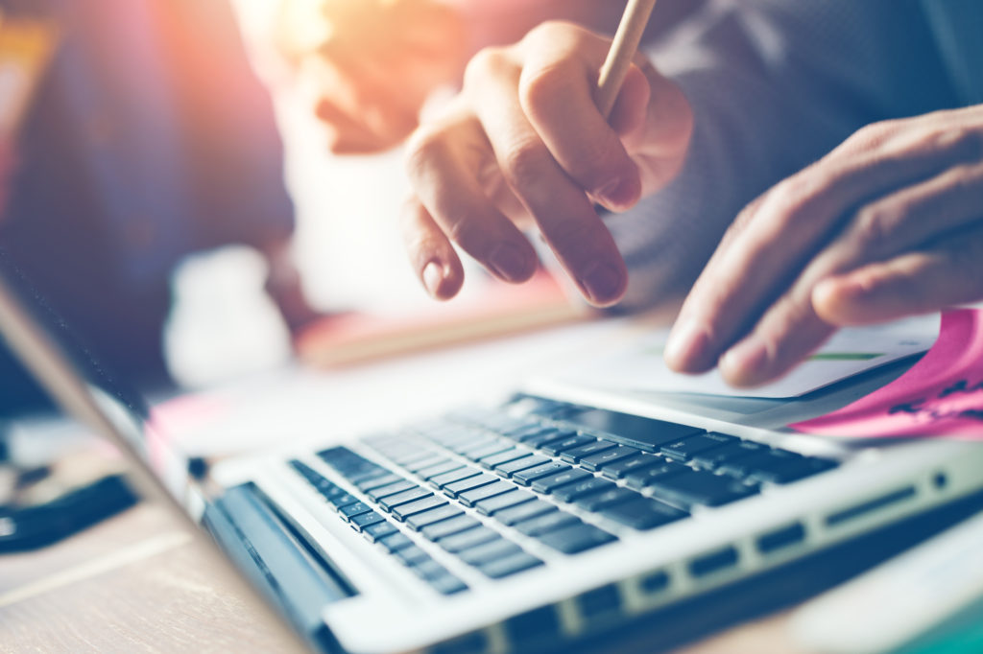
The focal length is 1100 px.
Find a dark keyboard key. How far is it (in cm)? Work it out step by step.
Pixel: (631, 428)
Edges: (564, 417), (701, 432)
Size in pixels = √((701 - 564)² + (432 - 417)²) = 138 px
Physical size ≈ 4.4 cm
Depth = focal length · physical size / size in pixels = 1100 · 4.4 / 138 = 35.1 cm
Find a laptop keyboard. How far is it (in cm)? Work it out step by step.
Pixel: (539, 484)
Edges: (326, 500), (833, 460)
Size in pixels = √((833 - 326)² + (500 - 460)²) = 509 px
Physical size ≈ 14.8 cm
Depth = focal length · physical size / size in pixels = 1100 · 14.8 / 509 = 32.0 cm
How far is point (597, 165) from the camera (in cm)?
38.8
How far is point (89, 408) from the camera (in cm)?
28.6
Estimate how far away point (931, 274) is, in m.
0.314
